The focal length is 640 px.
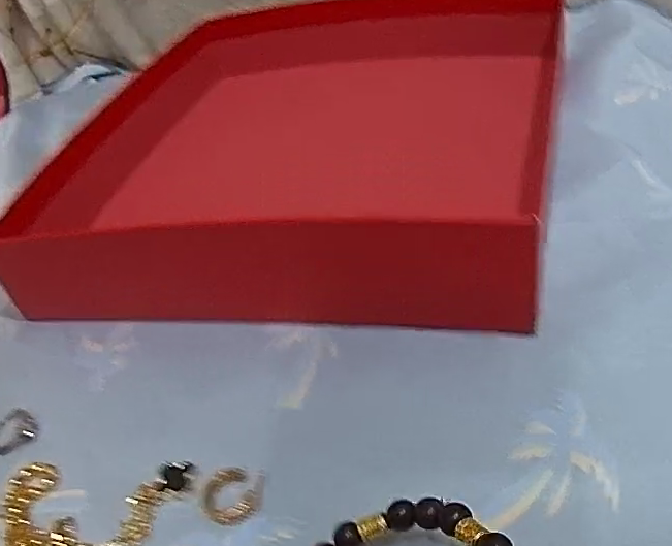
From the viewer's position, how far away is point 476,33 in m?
0.38

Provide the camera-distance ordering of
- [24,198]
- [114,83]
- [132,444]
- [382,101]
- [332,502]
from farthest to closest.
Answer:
[114,83]
[382,101]
[24,198]
[132,444]
[332,502]

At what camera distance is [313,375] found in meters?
0.22

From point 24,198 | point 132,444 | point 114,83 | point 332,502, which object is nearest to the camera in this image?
point 332,502

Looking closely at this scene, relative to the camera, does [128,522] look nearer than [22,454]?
Yes

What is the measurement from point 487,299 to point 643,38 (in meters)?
0.27

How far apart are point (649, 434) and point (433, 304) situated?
0.08 metres

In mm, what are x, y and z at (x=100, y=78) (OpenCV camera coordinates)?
(-258, -213, 631)

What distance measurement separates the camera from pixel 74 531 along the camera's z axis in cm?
18.2

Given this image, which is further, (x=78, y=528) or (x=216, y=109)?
(x=216, y=109)

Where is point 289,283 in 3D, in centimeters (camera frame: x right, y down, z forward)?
(-1.6, 0.3, 22.4)

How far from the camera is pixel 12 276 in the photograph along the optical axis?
26.8 cm

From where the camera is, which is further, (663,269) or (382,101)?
(382,101)

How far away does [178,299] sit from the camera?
247mm

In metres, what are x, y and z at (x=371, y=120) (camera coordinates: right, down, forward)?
(0.016, -0.085, 0.352)

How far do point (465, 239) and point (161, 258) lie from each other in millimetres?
112

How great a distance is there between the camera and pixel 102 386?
9.29 inches

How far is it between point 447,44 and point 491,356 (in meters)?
0.26

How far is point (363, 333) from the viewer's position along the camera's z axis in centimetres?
22.8

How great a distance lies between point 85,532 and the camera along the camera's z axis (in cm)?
18.1

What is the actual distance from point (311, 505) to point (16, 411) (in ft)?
0.47

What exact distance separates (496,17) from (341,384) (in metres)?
0.27

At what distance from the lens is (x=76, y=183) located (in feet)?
1.08
